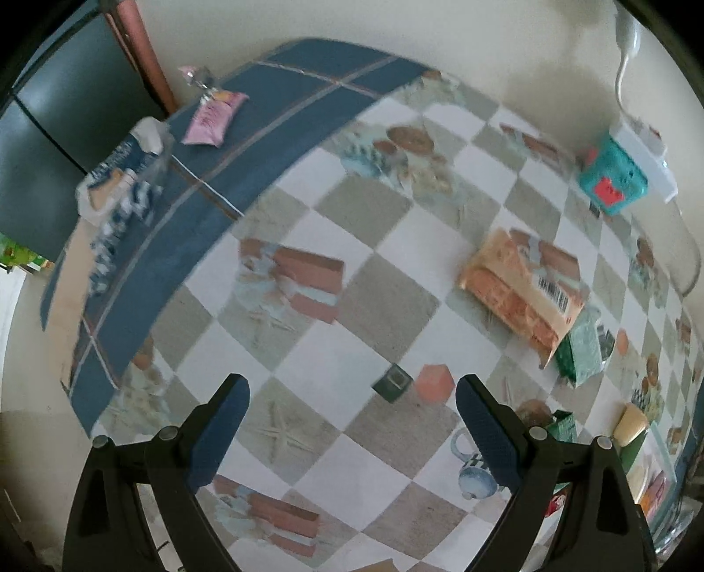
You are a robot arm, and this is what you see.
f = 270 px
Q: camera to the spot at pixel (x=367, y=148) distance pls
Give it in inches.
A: ~9.4in.
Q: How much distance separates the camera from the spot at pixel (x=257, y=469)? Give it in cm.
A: ~17.1cm.
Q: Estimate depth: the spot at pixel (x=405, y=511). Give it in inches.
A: ~6.4in.
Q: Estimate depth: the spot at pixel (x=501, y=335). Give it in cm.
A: ~19.4cm.
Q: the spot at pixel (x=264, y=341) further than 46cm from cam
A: No.
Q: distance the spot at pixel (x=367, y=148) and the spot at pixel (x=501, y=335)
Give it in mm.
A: ~215mm.
